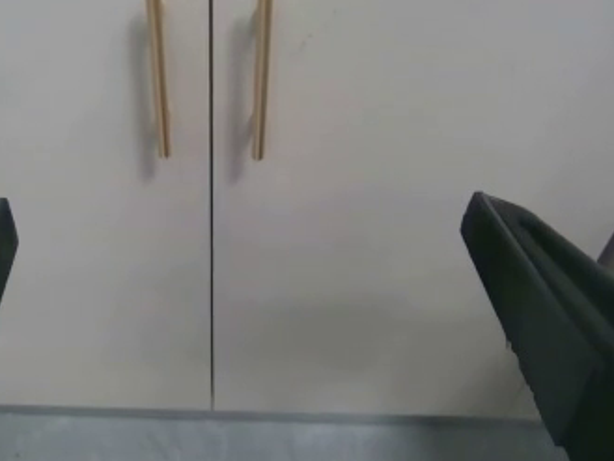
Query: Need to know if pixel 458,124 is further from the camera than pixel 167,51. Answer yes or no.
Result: Yes
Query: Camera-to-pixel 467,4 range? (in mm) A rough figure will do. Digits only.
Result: 474
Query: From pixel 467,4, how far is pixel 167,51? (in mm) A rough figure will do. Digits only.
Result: 225
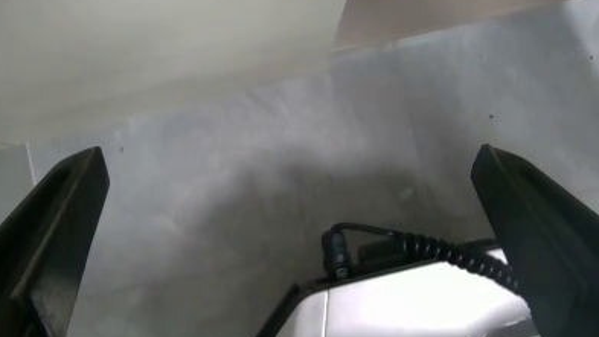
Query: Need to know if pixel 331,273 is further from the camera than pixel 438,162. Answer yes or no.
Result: No
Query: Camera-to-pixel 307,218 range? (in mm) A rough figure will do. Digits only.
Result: 698
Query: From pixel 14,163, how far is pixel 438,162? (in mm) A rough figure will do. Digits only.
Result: 578
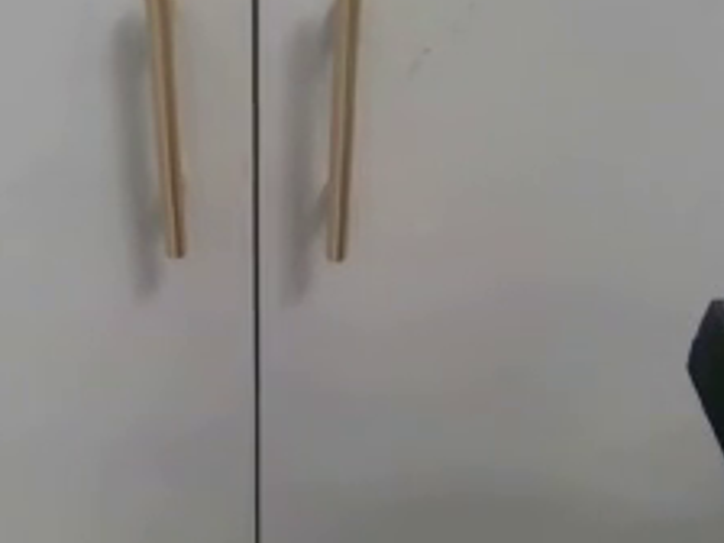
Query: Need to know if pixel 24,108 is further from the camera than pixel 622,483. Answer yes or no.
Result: No
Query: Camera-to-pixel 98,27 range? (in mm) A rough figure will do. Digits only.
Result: 466
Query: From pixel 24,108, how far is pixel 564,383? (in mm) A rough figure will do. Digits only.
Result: 340
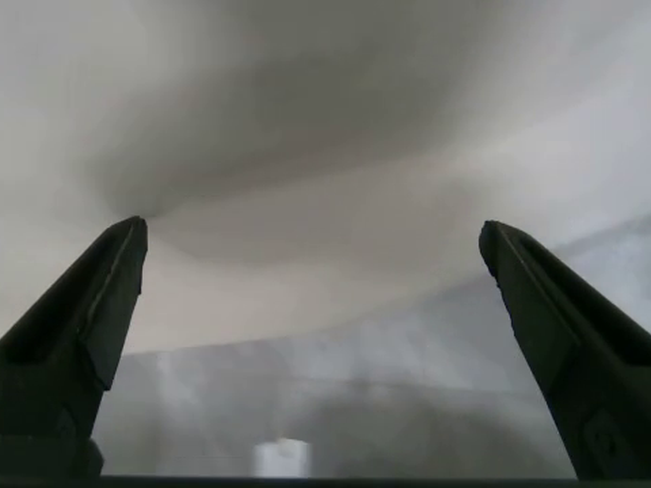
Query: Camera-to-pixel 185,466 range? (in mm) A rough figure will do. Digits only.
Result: 854
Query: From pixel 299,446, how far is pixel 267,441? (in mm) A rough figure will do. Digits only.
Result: 65
